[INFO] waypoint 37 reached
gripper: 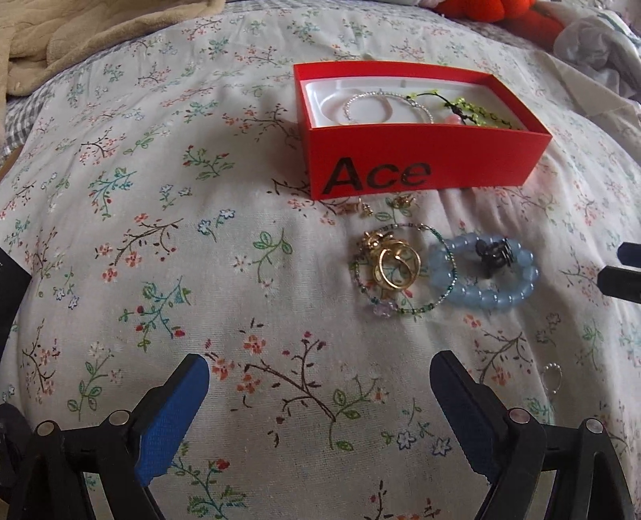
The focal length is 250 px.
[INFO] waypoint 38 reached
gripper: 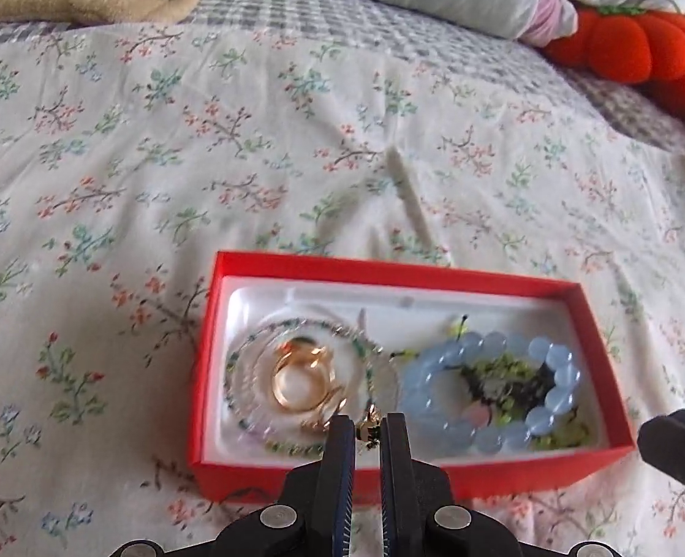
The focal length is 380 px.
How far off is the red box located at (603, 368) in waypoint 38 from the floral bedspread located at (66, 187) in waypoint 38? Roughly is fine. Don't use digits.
Three hundred forty-two millimetres

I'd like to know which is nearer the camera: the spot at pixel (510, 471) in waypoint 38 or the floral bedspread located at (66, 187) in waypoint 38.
The spot at pixel (510, 471) in waypoint 38

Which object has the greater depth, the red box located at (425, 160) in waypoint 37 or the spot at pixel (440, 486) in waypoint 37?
The red box located at (425, 160) in waypoint 37

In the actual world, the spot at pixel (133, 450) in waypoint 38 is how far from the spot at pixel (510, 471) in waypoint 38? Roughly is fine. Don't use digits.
One hundred fifty-seven millimetres

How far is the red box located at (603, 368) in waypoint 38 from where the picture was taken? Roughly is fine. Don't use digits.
One hundred eighty-three millimetres

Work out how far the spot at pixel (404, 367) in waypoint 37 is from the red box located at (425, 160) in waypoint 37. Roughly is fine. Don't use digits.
One hundred twenty-four millimetres

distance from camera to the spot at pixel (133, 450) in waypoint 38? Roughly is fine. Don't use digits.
One hundred seventy millimetres

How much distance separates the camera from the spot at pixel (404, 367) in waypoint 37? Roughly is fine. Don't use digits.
One hundred thirty-one millimetres

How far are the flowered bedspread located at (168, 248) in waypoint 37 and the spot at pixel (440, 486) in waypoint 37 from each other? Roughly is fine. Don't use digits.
One hundred ninety millimetres

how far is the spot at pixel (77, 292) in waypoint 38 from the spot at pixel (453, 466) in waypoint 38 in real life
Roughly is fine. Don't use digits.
Two hundred two millimetres

